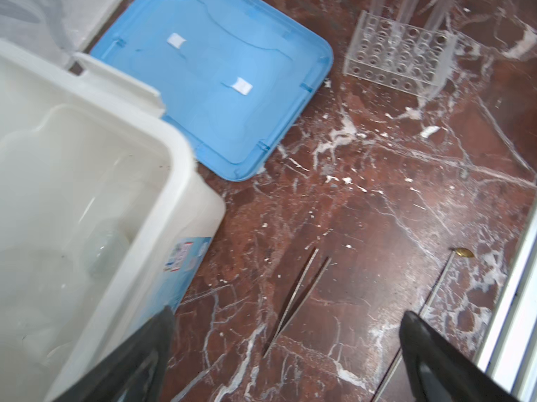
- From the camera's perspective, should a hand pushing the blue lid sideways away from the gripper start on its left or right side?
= right
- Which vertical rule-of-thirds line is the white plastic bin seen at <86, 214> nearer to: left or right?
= left
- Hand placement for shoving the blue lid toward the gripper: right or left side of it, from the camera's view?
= left
